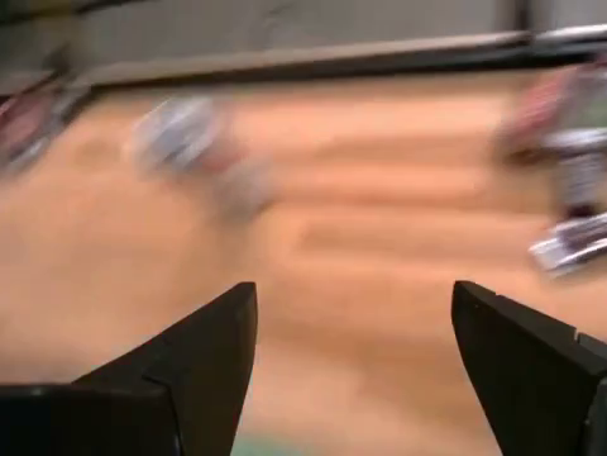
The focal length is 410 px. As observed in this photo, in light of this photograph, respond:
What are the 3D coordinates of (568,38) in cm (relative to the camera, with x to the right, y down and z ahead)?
(22.1, -15.8, 32.8)

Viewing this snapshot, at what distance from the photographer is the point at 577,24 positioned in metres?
0.330

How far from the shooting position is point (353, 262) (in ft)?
1.164

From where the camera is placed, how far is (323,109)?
42.2 centimetres

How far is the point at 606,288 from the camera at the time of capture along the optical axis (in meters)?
0.279

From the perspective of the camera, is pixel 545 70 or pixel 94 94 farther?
pixel 94 94

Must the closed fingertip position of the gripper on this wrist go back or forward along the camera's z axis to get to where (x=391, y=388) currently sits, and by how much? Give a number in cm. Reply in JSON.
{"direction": "forward", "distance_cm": 20.1}

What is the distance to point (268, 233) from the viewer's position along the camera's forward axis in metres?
0.395

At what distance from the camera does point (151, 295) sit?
42.0 cm

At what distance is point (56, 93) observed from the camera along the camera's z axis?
22.74 inches

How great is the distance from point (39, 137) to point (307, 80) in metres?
0.390

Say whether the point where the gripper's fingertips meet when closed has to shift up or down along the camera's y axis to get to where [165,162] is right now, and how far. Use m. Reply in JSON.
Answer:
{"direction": "up", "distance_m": 0.067}

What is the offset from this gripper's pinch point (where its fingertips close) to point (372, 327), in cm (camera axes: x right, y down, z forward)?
(4.1, 6.2, 22.1)

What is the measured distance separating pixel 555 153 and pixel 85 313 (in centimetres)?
47.3

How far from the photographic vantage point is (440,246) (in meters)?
0.332

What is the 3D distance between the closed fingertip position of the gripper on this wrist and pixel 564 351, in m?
0.052

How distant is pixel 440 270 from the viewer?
325 millimetres

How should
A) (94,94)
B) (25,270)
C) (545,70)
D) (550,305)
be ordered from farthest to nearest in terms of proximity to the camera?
1. (94,94)
2. (25,270)
3. (545,70)
4. (550,305)

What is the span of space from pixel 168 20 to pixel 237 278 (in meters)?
2.017

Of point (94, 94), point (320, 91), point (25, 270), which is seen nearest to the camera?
point (320, 91)

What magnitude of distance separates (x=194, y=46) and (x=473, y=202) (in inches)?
73.09

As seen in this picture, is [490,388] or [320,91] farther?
[320,91]

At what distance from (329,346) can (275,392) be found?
59 millimetres

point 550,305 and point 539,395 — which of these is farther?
point 550,305

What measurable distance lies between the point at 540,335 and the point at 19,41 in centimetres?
311.9

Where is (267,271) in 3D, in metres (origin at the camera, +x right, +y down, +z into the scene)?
(-0.033, 0.040, 0.382)

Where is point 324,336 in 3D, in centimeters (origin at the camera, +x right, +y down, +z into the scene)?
(1.8, 9.0, 34.2)
